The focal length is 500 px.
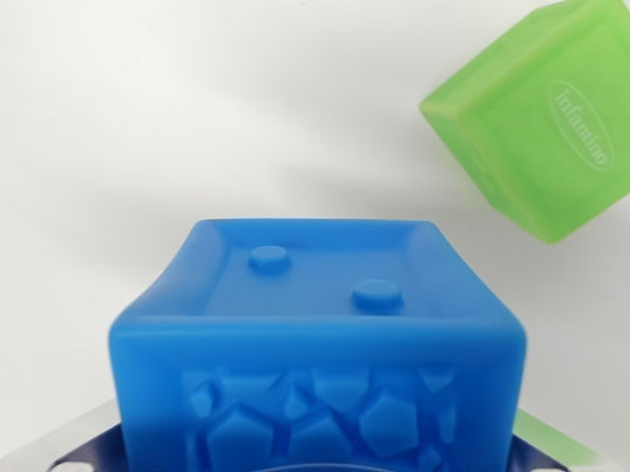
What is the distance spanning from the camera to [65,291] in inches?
8.49

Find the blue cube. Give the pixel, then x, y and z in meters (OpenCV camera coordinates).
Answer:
(318, 359), at (-0.001, 0.017, 0.069)

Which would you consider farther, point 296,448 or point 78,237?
point 78,237

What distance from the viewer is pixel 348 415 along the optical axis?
0.072m

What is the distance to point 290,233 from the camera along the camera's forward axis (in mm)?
105

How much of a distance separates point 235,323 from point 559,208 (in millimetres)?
119

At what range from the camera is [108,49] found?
18.8 cm

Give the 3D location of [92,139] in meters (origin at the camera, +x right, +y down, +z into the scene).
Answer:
(-0.091, -0.039, 0.197)

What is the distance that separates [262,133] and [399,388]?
144 mm

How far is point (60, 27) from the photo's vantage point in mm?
185

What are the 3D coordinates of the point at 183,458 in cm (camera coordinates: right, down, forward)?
(-2.1, 3.3, 7.5)

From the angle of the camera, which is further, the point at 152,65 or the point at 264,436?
the point at 152,65

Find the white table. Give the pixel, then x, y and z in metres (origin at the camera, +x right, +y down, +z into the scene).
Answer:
(148, 118), at (-0.068, -0.046, 0.195)

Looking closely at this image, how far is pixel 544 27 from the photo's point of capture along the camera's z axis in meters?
0.148

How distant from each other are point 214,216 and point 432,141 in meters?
0.093

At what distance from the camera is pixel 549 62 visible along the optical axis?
13.9cm

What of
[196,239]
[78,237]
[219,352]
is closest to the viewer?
[219,352]

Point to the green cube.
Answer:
(543,116)

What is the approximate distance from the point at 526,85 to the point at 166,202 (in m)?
0.139

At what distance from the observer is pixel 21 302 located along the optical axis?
0.217 m
